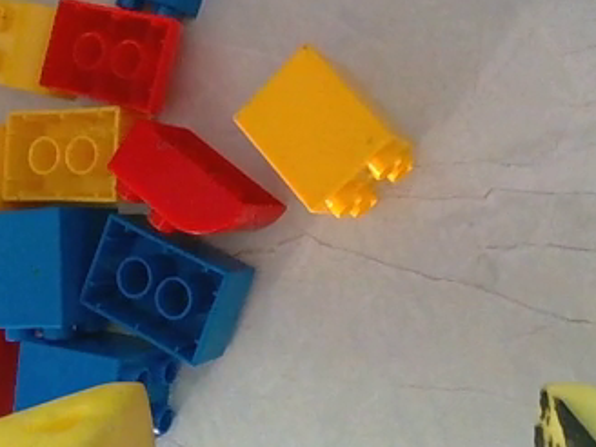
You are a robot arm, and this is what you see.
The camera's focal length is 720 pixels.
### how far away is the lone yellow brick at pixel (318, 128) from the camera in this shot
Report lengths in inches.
The camera is 8.0in from the lone yellow brick at pixel (318, 128).

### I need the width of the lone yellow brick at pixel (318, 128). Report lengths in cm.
3.3cm

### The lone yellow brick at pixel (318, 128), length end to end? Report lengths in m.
Looks like 0.047m.

